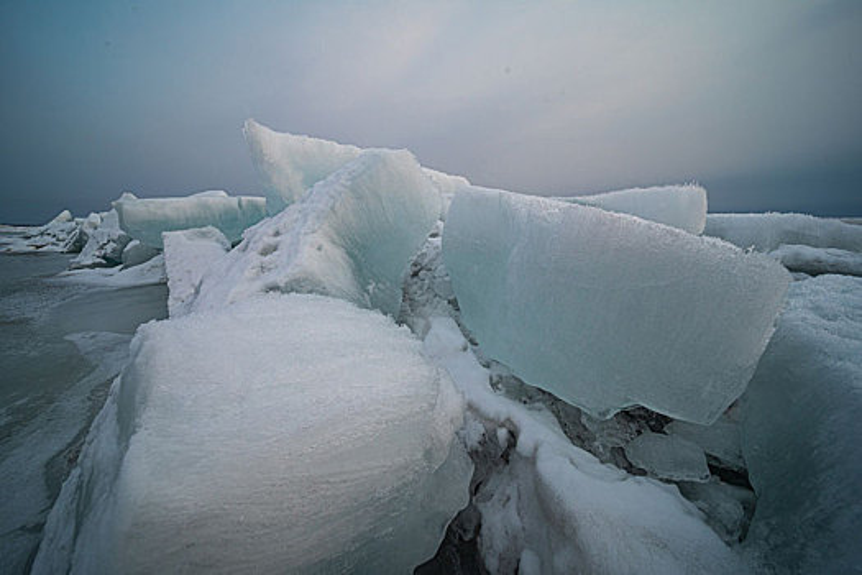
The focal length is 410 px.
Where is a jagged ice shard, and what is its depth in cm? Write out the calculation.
Position in the image: (611, 303)
Edge pixels: (444, 250), (762, 349)
Apparent size = √((762 - 444)² + (349 - 250)²) = 333 px
Actual size ≈ 105.0 cm
Depth = focal length × actual size / apparent size = 410 × 105.0 / 333 = 129.3 cm
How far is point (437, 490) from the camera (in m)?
1.158
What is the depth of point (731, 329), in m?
1.120
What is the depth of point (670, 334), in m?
1.197
